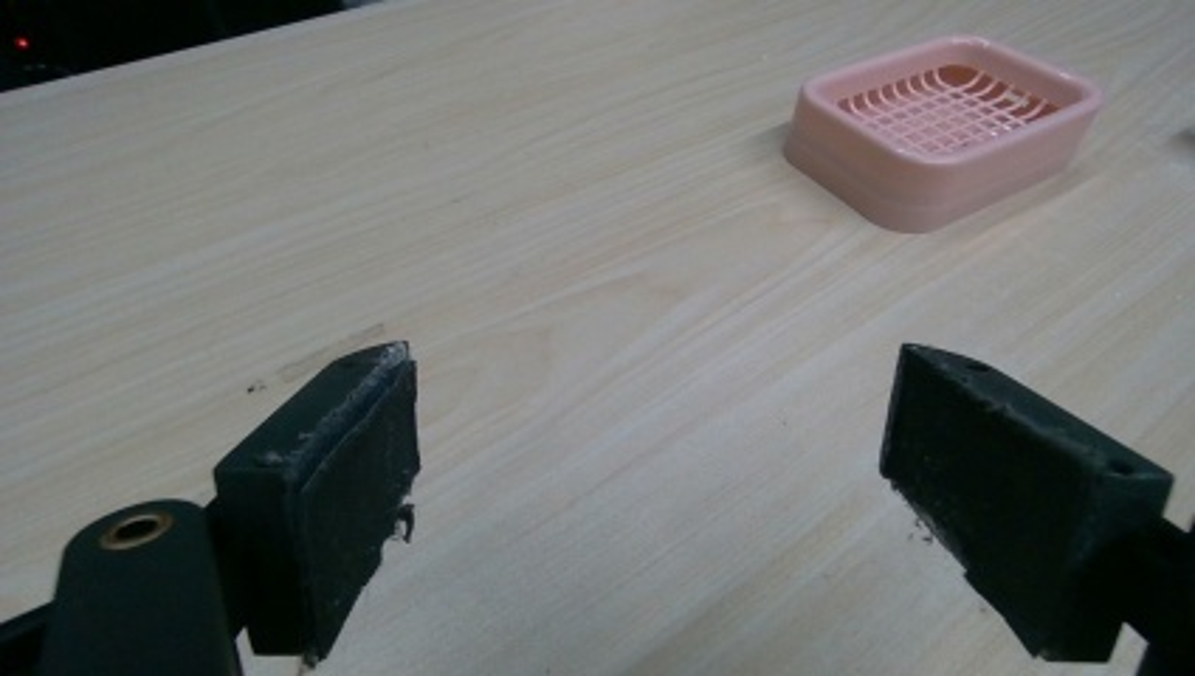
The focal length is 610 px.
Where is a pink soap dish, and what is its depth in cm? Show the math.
Location: (942, 122)
Endpoints: (806, 174), (1091, 85)
Apparent span = √((1091 - 806)² + (174 - 85)²) = 299 px
Actual span ≈ 13.2 cm
Depth = focal length · actual span / apparent span = 610 · 13.2 / 299 = 26.9 cm
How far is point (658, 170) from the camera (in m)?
0.293
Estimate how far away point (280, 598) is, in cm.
6.5
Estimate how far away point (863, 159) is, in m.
0.257
